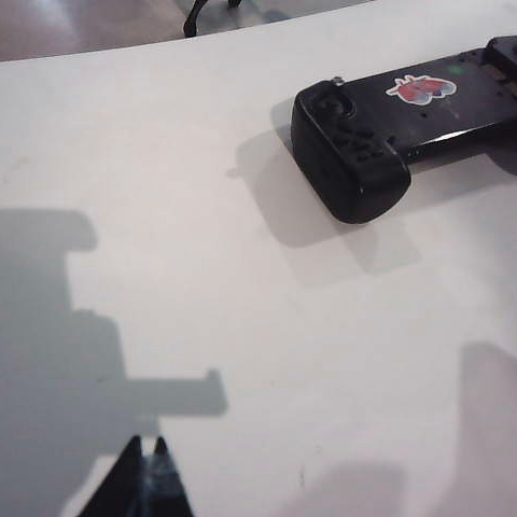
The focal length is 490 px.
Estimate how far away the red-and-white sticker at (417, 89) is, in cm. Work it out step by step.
True span ≈ 3.8 cm
Endpoints: (395, 84), (448, 96)
Apparent span = √((448 - 395)² + (96 - 84)²) = 54 px
Distance from the camera = focal length · true span / apparent span = 490 · 3.8 / 54 = 34.5 cm
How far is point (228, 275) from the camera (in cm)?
30.7
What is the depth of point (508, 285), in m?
0.298
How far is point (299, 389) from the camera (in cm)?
26.5
